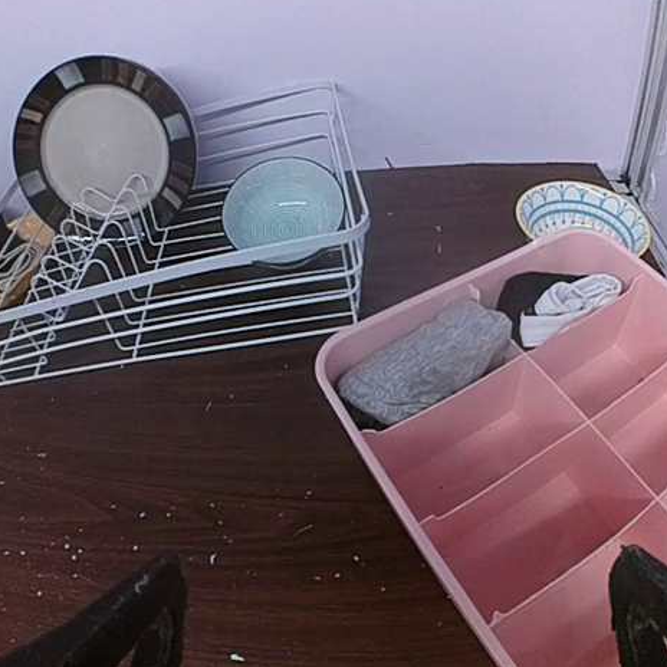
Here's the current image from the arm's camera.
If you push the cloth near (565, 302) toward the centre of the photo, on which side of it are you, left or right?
Right
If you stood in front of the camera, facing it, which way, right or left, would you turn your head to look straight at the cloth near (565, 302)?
Left
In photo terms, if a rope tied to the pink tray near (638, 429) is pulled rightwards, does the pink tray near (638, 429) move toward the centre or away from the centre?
Away from the centre
